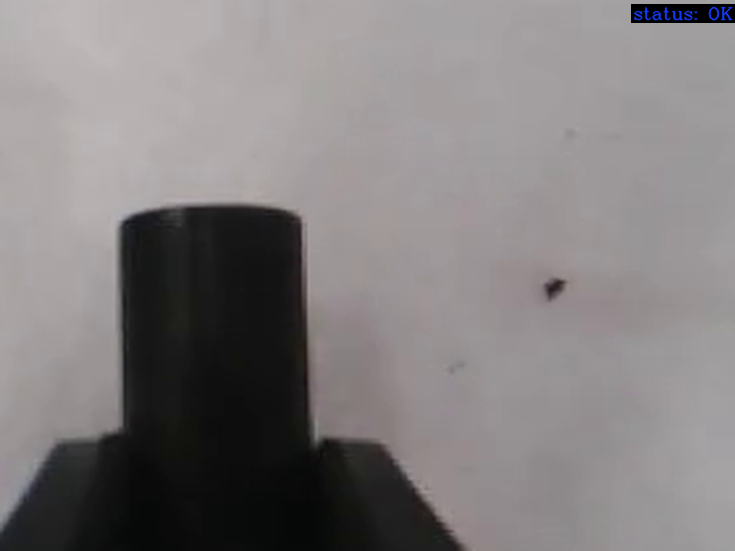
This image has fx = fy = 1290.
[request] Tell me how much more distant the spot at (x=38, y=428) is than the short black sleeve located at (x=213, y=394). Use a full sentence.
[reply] Depth-wise, the spot at (x=38, y=428) exceeds the short black sleeve located at (x=213, y=394) by 5.7 cm.
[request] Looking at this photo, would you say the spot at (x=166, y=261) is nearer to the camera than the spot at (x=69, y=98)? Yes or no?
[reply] yes
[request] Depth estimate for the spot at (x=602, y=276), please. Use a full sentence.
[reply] In this image, the depth of the spot at (x=602, y=276) is roughly 19.4 cm.
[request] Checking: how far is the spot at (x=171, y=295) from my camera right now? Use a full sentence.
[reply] In camera coordinates, the spot at (x=171, y=295) has a depth of 11.8 cm.
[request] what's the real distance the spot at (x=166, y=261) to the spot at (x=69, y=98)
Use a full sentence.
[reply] In the real scene, the spot at (x=166, y=261) and the spot at (x=69, y=98) are separated by 6.8 cm, point to point.
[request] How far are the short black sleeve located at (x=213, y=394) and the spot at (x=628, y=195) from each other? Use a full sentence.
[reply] Measured in 3D, the distance from the short black sleeve located at (x=213, y=394) to the spot at (x=628, y=195) is 9.8 cm.
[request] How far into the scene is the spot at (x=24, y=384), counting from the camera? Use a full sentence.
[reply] Measured from the camera, the spot at (x=24, y=384) is 17.3 cm away.
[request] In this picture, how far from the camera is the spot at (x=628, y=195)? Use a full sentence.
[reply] The z-distance from the camera to the spot at (x=628, y=195) is 19.6 cm.
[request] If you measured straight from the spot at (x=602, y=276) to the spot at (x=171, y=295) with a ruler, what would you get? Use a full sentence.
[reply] The actual distance between the spot at (x=602, y=276) and the spot at (x=171, y=295) is close to 9.1 cm.
